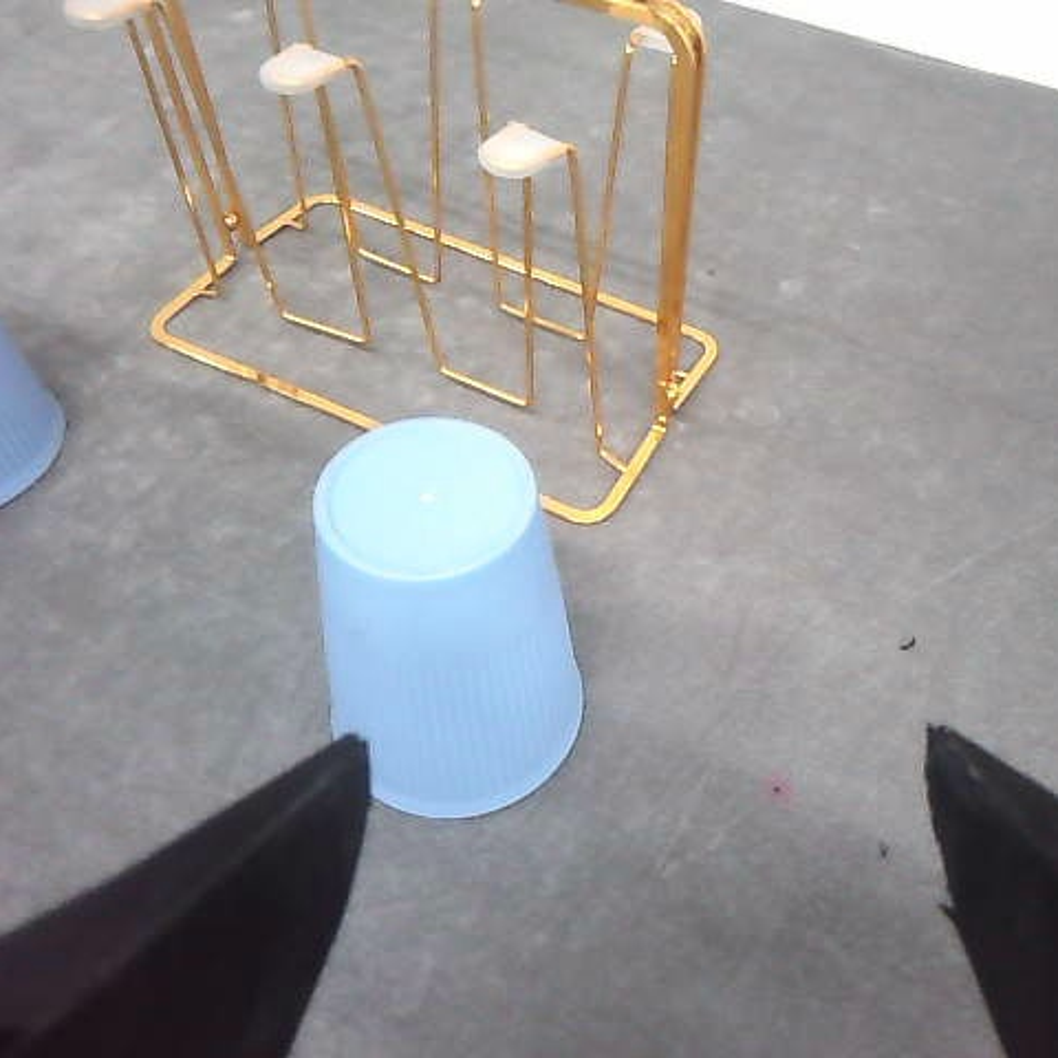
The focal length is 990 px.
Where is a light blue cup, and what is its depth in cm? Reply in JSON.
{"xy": [450, 666], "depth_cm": 26.4}
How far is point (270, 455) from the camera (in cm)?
40.3
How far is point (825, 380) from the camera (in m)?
0.453
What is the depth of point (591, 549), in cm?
38.3
